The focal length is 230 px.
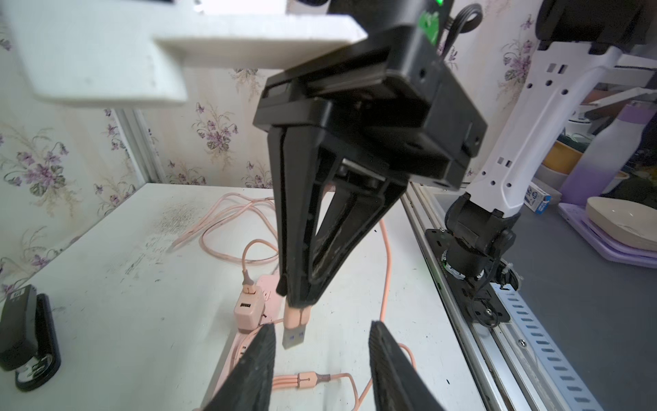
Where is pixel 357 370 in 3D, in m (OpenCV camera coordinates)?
(0.044, 0.207, 0.303)

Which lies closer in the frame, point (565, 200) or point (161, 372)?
point (161, 372)

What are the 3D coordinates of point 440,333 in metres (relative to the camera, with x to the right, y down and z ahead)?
(0.175, 0.185, 0.348)

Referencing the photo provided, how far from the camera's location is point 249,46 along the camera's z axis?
6.6 centimetres

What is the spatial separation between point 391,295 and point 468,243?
0.488ft

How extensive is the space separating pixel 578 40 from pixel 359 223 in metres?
0.327

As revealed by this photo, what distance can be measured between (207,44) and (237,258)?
1.372ft

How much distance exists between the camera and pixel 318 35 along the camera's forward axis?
69mm

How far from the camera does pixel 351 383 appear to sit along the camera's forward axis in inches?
11.49

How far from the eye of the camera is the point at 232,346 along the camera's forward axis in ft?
0.963

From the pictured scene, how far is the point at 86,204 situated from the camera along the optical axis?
1.712 ft

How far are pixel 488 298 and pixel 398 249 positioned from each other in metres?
0.165

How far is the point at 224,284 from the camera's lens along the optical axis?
39.7 cm

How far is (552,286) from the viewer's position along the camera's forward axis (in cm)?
42.0

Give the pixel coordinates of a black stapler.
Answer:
(25,338)

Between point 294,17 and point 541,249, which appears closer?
point 294,17

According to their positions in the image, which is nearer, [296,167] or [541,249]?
[296,167]

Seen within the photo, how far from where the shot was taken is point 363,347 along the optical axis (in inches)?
12.83
